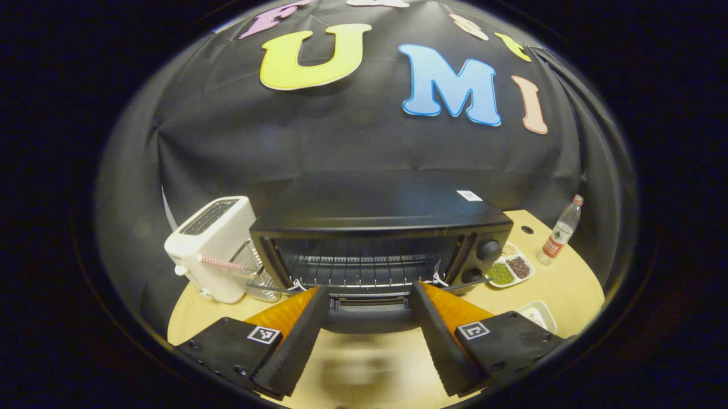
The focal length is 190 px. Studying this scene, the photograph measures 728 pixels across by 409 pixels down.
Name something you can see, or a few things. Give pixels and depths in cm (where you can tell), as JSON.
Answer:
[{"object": "black electric oven", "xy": [380, 226], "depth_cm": 19.3}, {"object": "wire basket", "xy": [250, 272]}, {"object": "white toaster", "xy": [210, 247]}, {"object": "wire rack", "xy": [364, 267]}]

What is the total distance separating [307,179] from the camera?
14.46 inches

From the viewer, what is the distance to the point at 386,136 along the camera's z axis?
18.00 inches

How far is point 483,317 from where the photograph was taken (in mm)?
71

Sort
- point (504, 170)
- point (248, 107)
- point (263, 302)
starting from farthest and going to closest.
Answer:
point (504, 170) → point (248, 107) → point (263, 302)

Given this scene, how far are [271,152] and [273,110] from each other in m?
0.141

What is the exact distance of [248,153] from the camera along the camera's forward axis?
0.442 meters

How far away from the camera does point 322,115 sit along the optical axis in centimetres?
41.4

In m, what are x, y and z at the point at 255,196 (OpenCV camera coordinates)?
(-0.362, -0.041, 0.522)

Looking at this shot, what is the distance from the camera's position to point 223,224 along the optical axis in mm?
265

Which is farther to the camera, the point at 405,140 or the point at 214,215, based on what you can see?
the point at 405,140

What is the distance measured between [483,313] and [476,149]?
56.5 centimetres

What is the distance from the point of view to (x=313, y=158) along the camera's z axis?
0.476 m

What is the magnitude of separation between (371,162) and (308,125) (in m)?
0.210

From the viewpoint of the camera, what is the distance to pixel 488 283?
28.2 centimetres

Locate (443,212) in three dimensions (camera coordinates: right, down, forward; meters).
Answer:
(0.100, 0.007, 0.218)

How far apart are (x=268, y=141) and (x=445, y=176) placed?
0.475 metres

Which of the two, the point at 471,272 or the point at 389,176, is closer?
the point at 471,272
